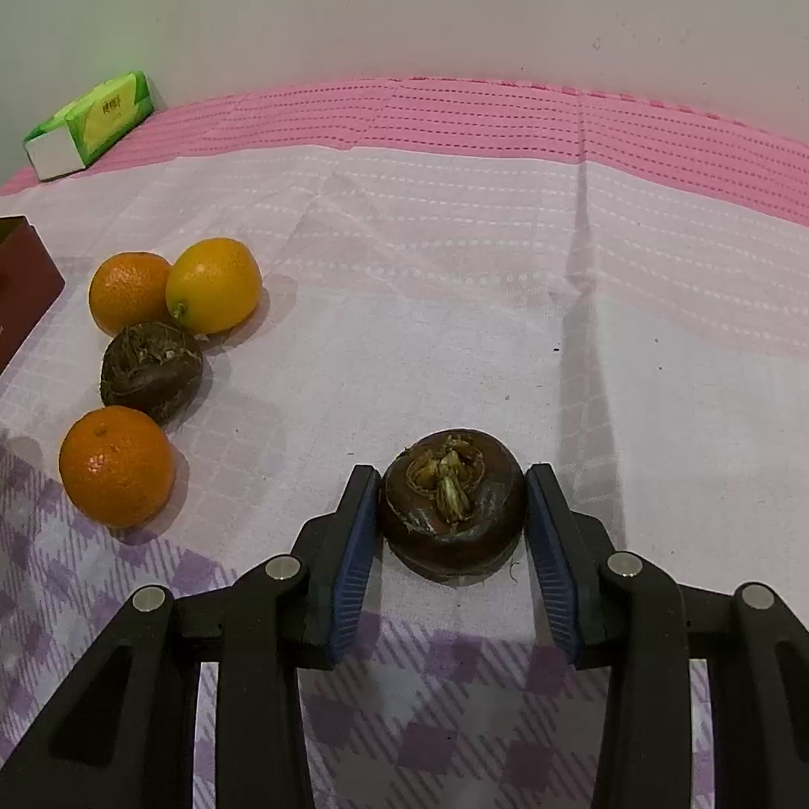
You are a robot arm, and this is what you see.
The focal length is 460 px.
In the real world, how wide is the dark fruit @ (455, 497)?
roughly 3.5cm
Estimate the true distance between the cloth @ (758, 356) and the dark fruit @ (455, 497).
roughly 13.7cm
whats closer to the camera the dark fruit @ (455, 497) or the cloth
the dark fruit
